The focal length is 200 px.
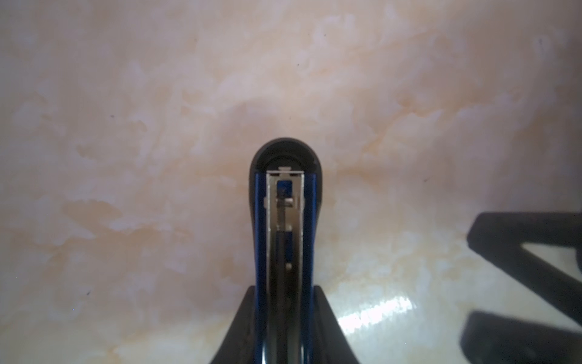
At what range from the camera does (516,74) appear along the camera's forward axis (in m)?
0.116

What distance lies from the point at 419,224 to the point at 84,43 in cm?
20.0

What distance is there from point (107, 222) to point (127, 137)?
43mm

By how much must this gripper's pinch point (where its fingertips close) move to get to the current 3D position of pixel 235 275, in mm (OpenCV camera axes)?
(-25, -4, 14)

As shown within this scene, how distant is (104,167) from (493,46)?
222mm

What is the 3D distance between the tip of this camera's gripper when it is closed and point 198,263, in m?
0.047

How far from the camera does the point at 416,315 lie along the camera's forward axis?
11.3 cm

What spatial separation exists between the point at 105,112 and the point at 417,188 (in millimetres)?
171

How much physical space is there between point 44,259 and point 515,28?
281 millimetres

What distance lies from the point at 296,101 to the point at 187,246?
0.093 meters

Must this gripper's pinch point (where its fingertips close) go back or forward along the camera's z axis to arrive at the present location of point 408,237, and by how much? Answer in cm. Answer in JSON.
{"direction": "forward", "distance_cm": 1.9}

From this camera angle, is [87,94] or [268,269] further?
[87,94]

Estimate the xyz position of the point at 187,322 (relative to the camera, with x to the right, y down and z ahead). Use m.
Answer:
(-0.051, 0.069, 0.108)

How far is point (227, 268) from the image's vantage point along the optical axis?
10.8cm

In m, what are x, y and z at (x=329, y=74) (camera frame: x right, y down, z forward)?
(0.025, -0.055, 0.111)

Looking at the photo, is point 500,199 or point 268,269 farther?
point 500,199

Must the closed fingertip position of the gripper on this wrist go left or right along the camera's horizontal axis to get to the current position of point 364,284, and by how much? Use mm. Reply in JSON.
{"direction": "right", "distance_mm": 45}

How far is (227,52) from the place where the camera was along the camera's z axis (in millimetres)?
109

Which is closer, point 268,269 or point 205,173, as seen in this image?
point 268,269

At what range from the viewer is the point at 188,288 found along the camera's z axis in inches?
4.23

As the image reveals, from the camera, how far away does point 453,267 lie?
114 mm

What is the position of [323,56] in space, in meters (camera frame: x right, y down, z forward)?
(0.022, -0.064, 0.111)

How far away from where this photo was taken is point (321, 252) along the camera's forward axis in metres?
0.111

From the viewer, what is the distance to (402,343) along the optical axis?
0.370 ft

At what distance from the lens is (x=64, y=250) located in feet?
0.344
